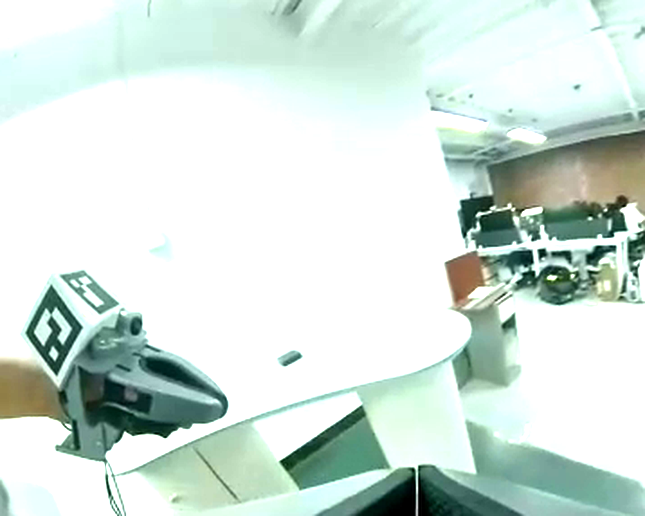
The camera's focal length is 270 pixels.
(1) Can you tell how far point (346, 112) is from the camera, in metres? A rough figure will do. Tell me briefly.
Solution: Close to 1.7 meters.
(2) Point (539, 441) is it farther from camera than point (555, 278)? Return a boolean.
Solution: False
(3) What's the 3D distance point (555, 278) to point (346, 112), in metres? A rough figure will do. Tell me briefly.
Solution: About 2.8 meters, straight-line.
